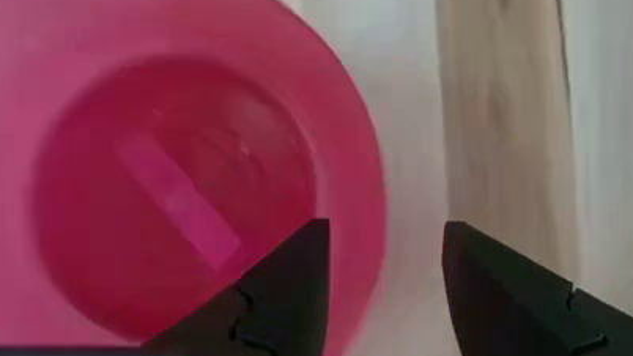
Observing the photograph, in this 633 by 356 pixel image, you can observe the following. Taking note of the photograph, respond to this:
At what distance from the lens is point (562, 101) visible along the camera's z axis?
0.540 ft

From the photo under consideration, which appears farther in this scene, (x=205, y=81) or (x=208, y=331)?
(x=205, y=81)

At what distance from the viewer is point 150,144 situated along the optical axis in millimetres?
160

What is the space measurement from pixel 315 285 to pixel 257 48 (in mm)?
100

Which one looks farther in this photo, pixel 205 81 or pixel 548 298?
pixel 205 81

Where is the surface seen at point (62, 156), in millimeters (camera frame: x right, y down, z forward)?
(-77, -7, 160)

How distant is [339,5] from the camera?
16.3 centimetres

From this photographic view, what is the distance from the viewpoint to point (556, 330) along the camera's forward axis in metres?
0.062

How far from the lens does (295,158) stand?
0.531 feet

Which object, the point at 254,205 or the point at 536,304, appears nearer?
the point at 536,304

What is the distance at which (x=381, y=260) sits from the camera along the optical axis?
0.536 ft

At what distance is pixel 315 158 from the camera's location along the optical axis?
162 millimetres

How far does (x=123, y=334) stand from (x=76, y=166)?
5.4cm

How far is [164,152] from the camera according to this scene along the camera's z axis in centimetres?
16.0

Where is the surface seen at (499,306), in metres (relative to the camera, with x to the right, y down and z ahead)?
(0.028, 0.019, 0.076)

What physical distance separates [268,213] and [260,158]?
0.017m

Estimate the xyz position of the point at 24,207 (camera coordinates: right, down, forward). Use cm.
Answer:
(-8.9, 0.9, 16.0)

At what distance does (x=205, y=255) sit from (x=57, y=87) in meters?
0.069

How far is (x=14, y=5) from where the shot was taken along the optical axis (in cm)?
16.1

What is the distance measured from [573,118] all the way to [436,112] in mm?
47

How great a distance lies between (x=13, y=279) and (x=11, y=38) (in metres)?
0.074
